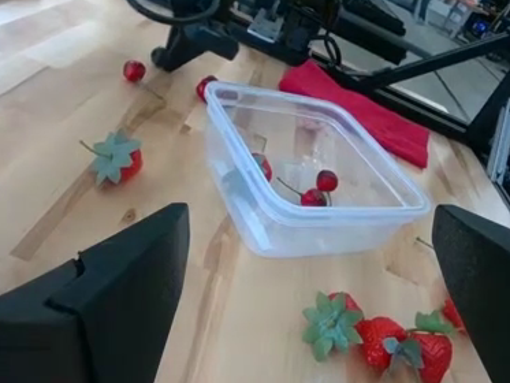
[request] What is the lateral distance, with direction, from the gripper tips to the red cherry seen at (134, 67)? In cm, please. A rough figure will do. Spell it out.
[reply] Left: sixteen centimetres.
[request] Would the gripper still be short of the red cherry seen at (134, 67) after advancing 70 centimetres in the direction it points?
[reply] No.
